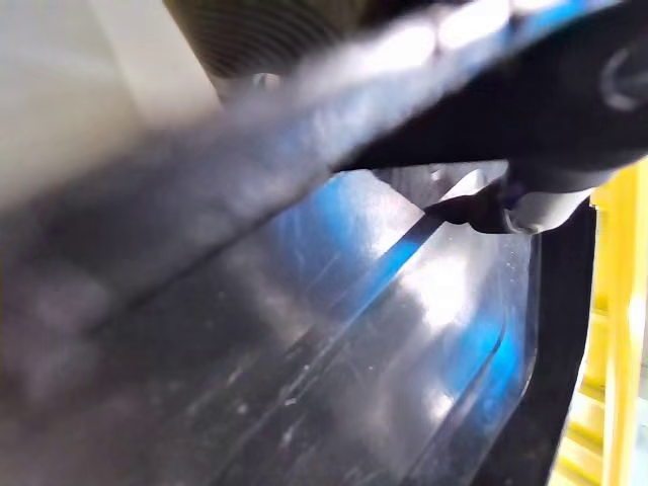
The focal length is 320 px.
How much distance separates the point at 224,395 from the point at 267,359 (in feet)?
0.05

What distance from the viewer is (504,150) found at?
2.35 inches

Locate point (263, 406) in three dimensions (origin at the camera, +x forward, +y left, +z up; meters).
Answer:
(0.088, 0.019, -0.040)

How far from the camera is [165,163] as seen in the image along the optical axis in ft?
0.23

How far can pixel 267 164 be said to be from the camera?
83 millimetres

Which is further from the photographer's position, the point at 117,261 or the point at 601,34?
the point at 117,261

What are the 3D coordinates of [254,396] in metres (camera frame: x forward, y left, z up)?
(0.087, 0.021, -0.037)

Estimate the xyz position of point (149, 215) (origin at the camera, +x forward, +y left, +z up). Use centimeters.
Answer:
(7.2, 4.1, 1.0)

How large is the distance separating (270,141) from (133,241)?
40 millimetres

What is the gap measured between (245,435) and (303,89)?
0.292 feet

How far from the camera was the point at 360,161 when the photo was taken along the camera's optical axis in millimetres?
81

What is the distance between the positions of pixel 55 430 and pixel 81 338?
0.060 ft

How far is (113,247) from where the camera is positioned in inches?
2.75

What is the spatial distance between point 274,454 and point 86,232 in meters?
0.07

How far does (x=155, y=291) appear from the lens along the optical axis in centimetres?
7.5

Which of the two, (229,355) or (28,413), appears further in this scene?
(229,355)

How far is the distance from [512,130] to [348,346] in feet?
0.26

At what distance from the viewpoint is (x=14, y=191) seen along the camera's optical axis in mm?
127

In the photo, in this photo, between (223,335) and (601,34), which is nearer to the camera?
(601,34)

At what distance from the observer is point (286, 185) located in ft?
0.28

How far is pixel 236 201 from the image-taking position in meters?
0.08
